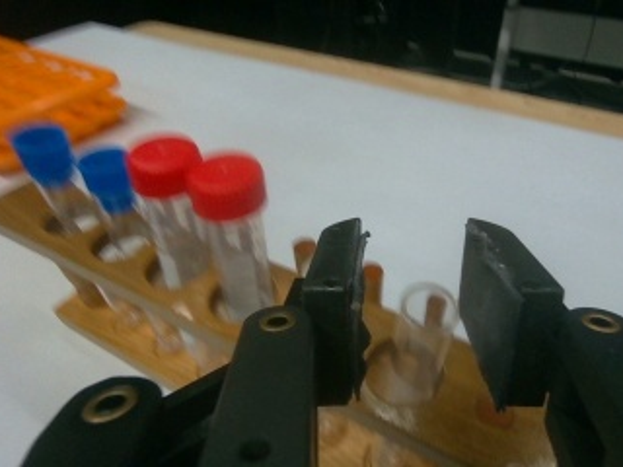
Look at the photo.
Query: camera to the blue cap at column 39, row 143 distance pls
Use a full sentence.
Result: In this image, the depth of the blue cap at column 39, row 143 is roughly 14.2 cm.
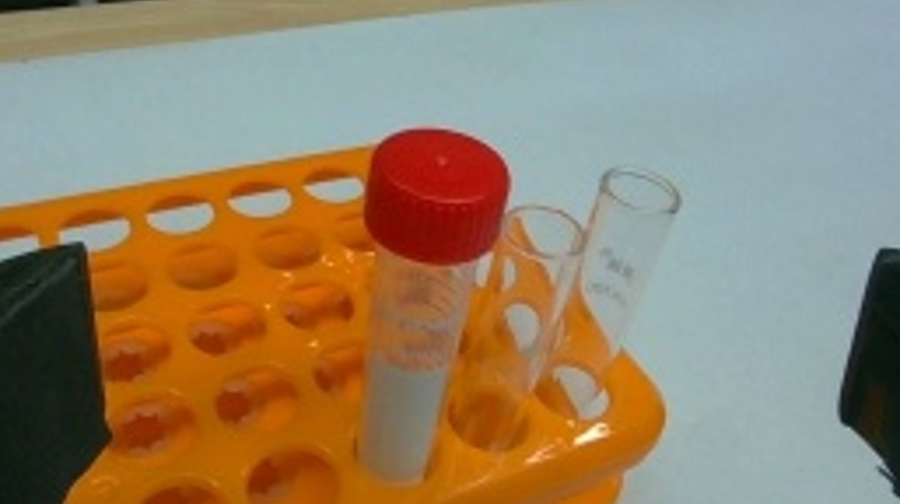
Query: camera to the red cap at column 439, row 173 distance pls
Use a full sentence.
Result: In this image, the depth of the red cap at column 439, row 173 is roughly 10.9 cm.
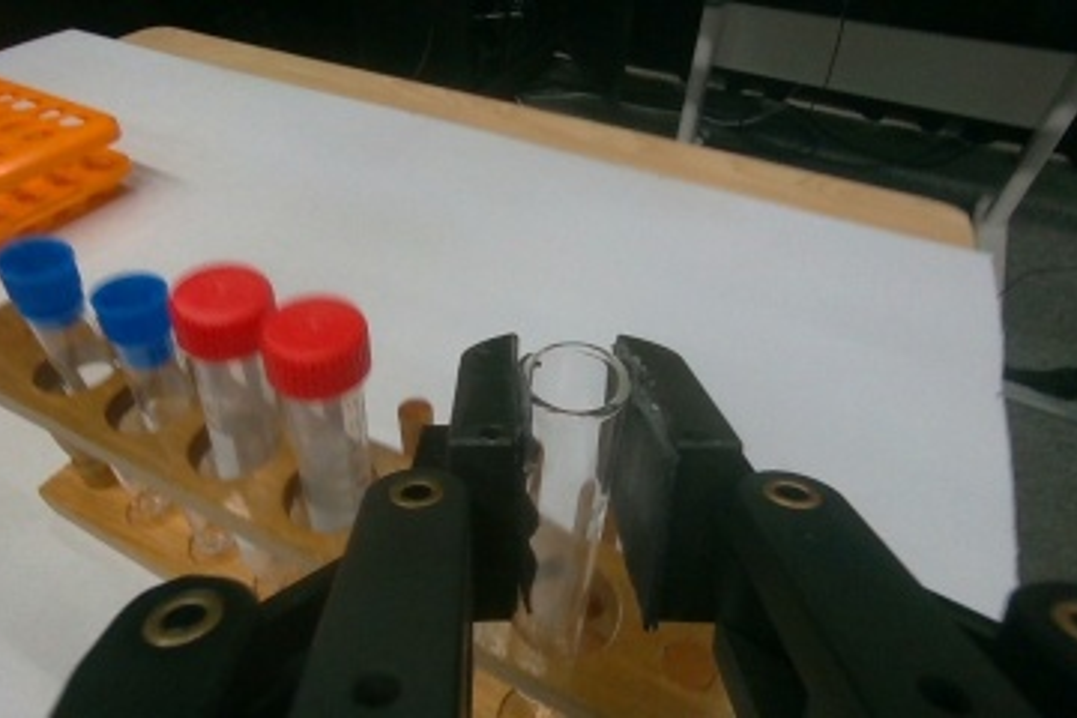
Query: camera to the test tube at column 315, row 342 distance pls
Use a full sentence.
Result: In this image, the depth of the test tube at column 315, row 342 is roughly 12.2 cm.
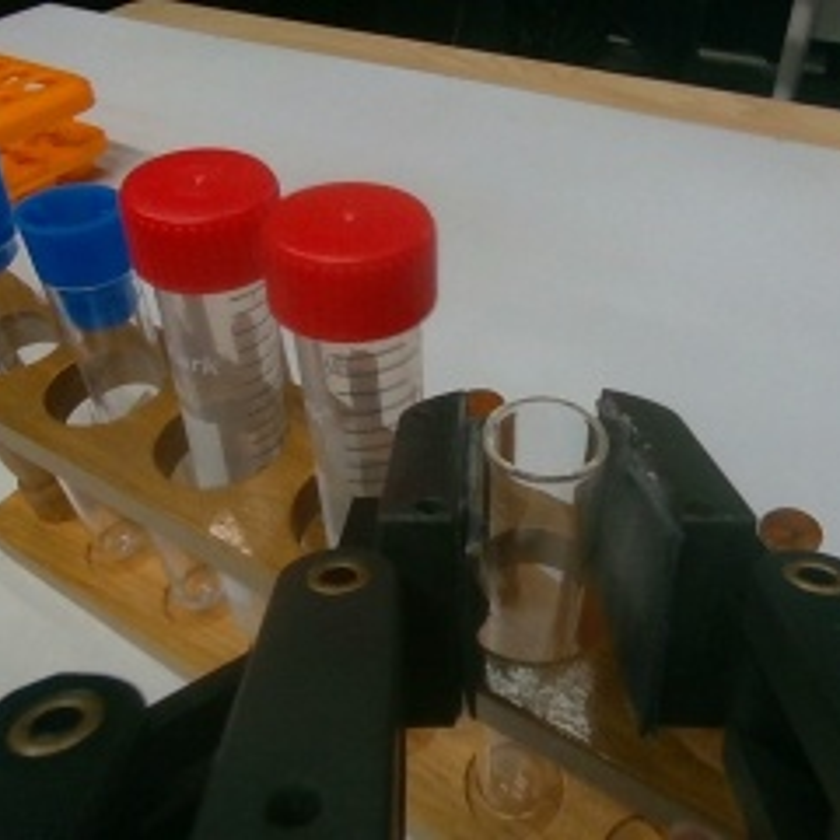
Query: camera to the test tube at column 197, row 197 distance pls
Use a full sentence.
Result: In this image, the depth of the test tube at column 197, row 197 is roughly 9.6 cm.
